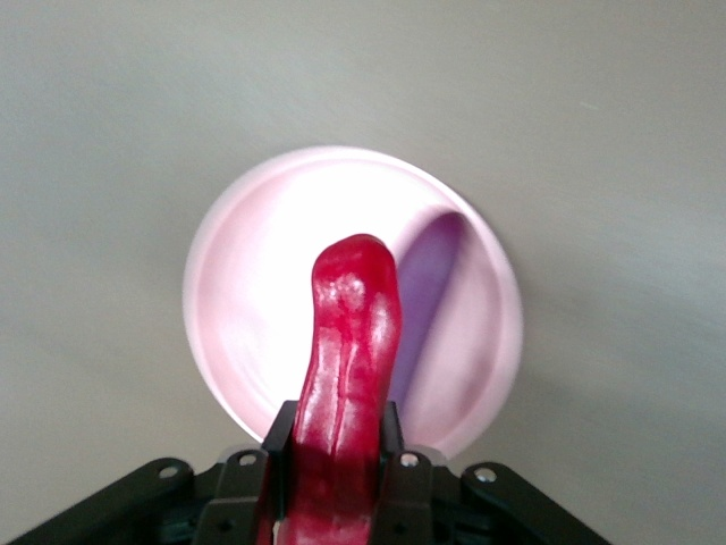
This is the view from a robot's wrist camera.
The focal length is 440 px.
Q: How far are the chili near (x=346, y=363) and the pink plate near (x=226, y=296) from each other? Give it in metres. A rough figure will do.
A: 0.18
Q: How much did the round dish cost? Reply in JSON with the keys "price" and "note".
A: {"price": null, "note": "The photo can't show what the dish cost."}
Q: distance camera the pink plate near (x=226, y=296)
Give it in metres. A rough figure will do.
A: 0.29
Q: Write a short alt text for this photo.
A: A black gripper holds a shiny red, pepper-like object over a round pink dish on a grey surface.
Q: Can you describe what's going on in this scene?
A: A black two-jawed gripper is holding a glossy, elongated red object that looks like a pepper. Beyond it is a round, pale pink dish on a plain grey surface, with a dark purplish shadow falling across the dish.
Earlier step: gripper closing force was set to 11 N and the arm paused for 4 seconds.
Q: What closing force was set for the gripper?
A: 11 N
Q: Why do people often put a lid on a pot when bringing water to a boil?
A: A lid traps heat and steam, so the water boils sooner.
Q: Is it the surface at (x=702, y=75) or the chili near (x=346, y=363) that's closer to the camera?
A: chili near (x=346, y=363)
